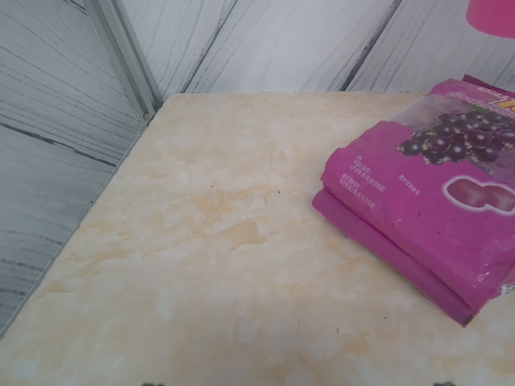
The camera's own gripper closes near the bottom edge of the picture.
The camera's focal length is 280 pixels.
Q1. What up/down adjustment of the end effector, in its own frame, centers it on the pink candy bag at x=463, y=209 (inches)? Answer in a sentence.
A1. On the wrist cam picture, the pink candy bag at x=463, y=209 is away from where the fingers aim, vertically, by 1.0 inches up.

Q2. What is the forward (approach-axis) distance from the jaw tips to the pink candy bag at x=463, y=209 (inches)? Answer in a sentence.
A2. In the gripper's forward direction, the gap from the tips to the pink candy bag at x=463, y=209 measures 3.2 inches.

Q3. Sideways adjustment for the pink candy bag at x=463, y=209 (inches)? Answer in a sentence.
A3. I need to move sideways to line up with the pink candy bag at x=463, y=209, and the move is 3.9 inches right.

